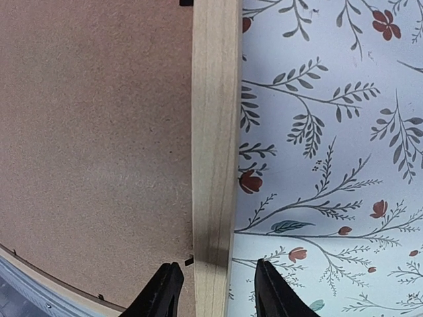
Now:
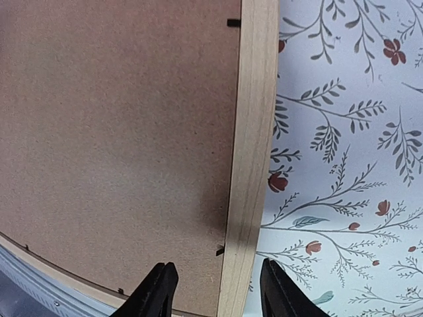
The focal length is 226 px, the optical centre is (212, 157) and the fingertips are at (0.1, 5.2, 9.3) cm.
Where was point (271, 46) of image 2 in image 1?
[229, 22]
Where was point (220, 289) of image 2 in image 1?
[195, 300]
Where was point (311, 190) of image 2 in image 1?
[291, 190]
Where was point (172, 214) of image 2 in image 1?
[137, 220]
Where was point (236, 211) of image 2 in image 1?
[201, 218]
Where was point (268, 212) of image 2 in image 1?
[241, 216]
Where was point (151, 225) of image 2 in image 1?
[118, 231]
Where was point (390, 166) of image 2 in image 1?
[387, 161]
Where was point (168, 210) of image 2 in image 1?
[132, 215]
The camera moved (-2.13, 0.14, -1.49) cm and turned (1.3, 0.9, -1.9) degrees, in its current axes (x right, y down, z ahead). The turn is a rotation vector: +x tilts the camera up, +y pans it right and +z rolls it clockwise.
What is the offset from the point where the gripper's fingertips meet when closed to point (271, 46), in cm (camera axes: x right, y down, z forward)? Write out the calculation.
Match in image 1: (229, 22)
Lens distortion: too large to triangulate
Depth by eye ≈ 9.5 cm
Right of the camera ≈ 2.7 cm
Down from the camera ≈ -5.2 cm
Offset = (right, down, depth) - fingertips = (2.7, -5.2, 9.5) - (0.1, 5.2, 9.3) = (2.6, -10.4, 0.2) cm
Between the fingers? no
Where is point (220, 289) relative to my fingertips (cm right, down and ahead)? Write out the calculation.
Match in image 1: (195, 300)
Lens distortion: too large to triangulate
Depth by eye ≈ 13.2 cm
Right of the camera ≈ 0.5 cm
Down from the camera ≈ 8.8 cm
Offset = (right, down, depth) - fingertips = (0.5, 8.8, 13.2) - (0.1, 5.2, 9.3) = (0.4, 3.6, 3.9) cm
Between the fingers? no
